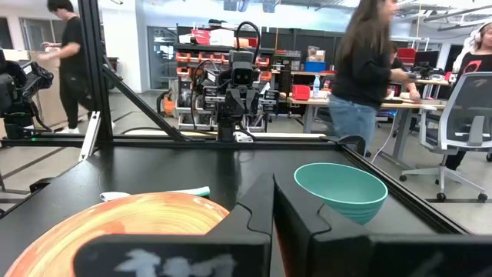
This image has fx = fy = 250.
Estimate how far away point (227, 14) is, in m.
4.38
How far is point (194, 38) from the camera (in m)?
2.11
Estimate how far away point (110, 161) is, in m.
0.60
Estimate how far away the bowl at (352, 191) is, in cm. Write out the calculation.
Physical span ≈ 14.5 cm
Opposite edges: (307, 164), (379, 208)
Apparent span = √((379 − 307)² + (208 − 164)²) = 84 px
Depth = focal length × physical span ÷ apparent span = 250 × 14.5 ÷ 84 = 43.2 cm
